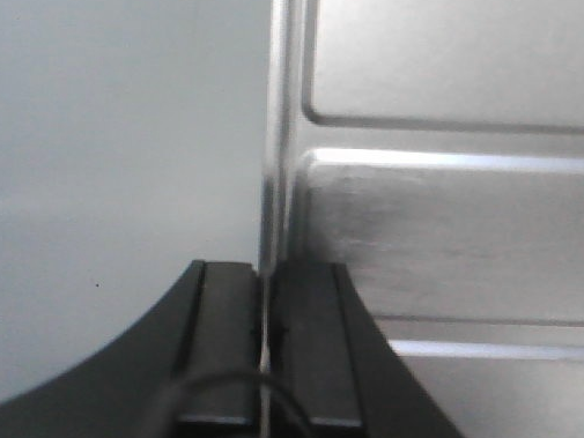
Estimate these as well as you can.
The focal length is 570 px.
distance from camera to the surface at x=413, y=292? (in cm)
14
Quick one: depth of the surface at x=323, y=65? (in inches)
5
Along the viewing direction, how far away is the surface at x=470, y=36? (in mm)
122
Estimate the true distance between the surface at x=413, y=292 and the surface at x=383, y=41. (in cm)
6
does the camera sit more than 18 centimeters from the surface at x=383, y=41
No.
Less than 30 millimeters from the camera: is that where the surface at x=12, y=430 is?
No.
